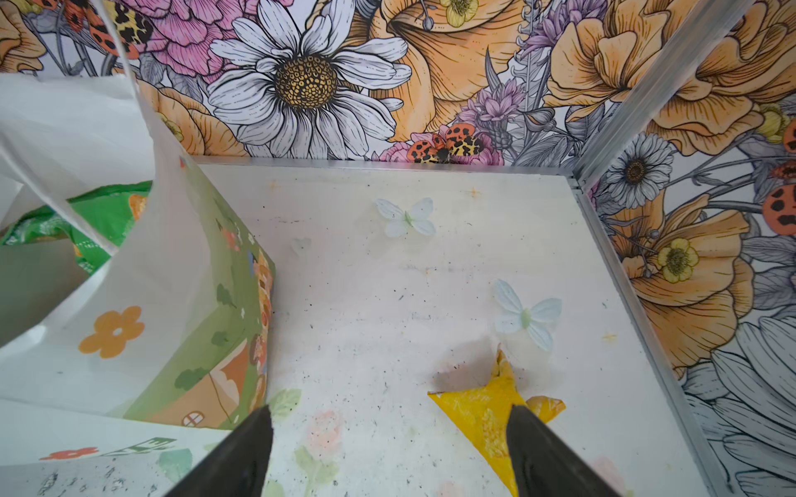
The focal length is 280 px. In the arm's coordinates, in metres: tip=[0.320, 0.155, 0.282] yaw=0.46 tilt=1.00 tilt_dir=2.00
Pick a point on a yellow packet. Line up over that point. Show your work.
Yellow packet: at (478, 409)
Where the gripper would land: (376, 434)
Error right in the picture ≈ 0.102 m
Error up in the picture ≈ 0.020 m
Picture right, in the arm's axes = (cos(yaw), sin(yaw)) = (cos(0.46), sin(0.46)) = (0.896, 0.444)
Picture up, in the arm's axes = (-sin(yaw), cos(yaw)) = (-0.444, 0.896)
Move = error right × picture right + error up × picture up = 0.102 × (0.896, 0.444) + 0.020 × (-0.444, 0.896) = (0.083, 0.063) m
New position = tip + move = (0.320, 0.155) + (0.083, 0.063) = (0.403, 0.218) m
Distance to move = √(0.083² + 0.063²) = 0.104 m
Lined up before the move (within 0.02 m)? 0.104 ≥ 0.02, so no
